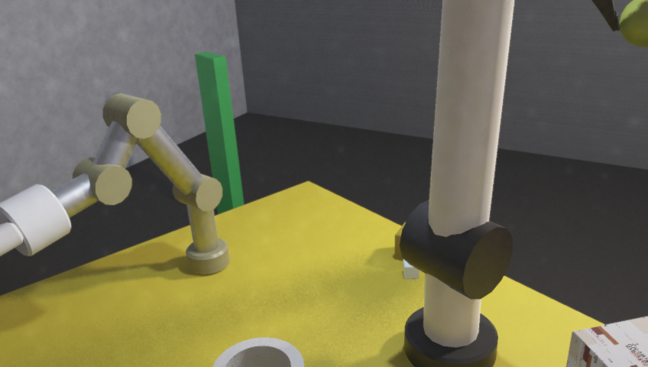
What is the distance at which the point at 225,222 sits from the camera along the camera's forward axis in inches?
41.57

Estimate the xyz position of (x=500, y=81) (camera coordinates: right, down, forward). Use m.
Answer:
(0.173, -0.100, 0.547)

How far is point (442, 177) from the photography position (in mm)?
591

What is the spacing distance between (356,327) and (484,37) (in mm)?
424

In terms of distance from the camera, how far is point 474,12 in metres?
0.515

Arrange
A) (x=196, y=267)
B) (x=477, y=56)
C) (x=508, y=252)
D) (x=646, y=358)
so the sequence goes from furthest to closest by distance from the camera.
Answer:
(x=196, y=267), (x=508, y=252), (x=477, y=56), (x=646, y=358)

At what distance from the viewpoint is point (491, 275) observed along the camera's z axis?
62.5 centimetres

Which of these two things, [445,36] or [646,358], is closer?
[646,358]

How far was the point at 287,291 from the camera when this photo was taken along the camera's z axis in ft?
2.774

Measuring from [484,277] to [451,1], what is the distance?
29.7cm

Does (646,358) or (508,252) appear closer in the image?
(646,358)

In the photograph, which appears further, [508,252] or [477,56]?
[508,252]

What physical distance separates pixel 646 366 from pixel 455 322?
273 millimetres

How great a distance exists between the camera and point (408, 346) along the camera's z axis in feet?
2.257

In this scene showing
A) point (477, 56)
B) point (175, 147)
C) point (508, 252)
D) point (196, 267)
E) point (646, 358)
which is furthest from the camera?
point (196, 267)

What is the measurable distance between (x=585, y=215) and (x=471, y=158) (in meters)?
2.207

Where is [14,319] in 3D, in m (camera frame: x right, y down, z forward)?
(-0.454, 0.200, 0.816)

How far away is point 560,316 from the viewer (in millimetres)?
761

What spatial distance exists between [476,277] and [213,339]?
1.198 feet

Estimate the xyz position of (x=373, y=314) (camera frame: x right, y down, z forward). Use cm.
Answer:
(7.0, 18.5, 78.6)

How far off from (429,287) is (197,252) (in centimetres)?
40.6

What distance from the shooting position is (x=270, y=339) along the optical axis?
67.6 centimetres

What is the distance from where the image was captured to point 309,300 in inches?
32.36
